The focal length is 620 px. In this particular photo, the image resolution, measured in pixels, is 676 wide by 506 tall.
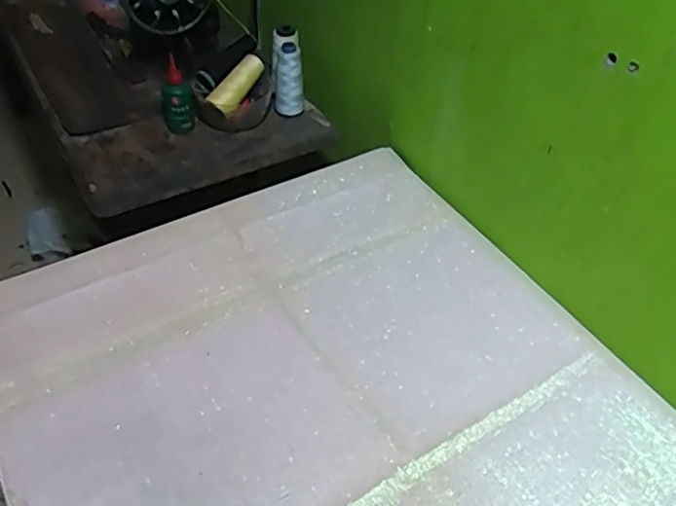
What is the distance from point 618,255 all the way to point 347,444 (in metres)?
0.341

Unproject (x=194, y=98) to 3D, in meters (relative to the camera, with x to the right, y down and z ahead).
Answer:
(-0.226, -0.243, 0.970)

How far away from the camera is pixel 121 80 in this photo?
1071 mm

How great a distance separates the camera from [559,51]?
625 mm

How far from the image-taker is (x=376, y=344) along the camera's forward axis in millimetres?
703

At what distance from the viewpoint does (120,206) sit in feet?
2.854

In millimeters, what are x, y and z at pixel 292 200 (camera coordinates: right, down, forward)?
(-62, -71, 846)

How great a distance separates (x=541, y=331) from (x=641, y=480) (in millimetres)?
187

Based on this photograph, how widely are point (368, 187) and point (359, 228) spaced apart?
0.081 m

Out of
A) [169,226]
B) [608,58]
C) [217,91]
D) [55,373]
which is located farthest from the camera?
[217,91]

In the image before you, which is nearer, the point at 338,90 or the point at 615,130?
the point at 615,130

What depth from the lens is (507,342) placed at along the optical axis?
2.302 feet

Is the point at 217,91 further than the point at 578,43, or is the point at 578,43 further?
the point at 217,91

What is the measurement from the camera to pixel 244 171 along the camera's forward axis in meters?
0.926

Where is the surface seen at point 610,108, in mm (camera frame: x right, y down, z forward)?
(264, -140, 598)

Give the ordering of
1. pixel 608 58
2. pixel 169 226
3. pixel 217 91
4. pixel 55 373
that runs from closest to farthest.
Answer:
pixel 608 58 < pixel 55 373 < pixel 169 226 < pixel 217 91

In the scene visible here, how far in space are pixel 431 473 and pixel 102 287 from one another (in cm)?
42.9

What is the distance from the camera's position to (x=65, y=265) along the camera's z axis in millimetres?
746

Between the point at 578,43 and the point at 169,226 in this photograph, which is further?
the point at 169,226

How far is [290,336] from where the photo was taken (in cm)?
69.7

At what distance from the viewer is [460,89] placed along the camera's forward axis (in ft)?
2.579

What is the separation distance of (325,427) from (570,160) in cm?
38.1

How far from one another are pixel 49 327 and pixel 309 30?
65.0cm
